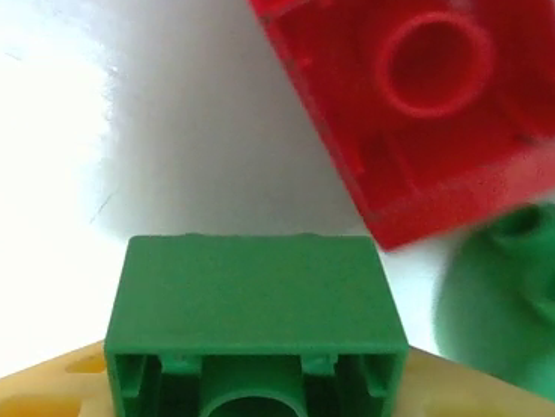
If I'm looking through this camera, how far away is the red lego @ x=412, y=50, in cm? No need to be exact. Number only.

7

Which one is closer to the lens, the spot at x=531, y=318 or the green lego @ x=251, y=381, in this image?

green lego @ x=251, y=381

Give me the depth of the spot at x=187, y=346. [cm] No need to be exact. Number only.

6

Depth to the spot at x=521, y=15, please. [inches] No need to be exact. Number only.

3

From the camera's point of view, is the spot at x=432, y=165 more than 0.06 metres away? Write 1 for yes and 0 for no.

1

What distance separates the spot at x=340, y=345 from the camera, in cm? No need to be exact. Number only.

6

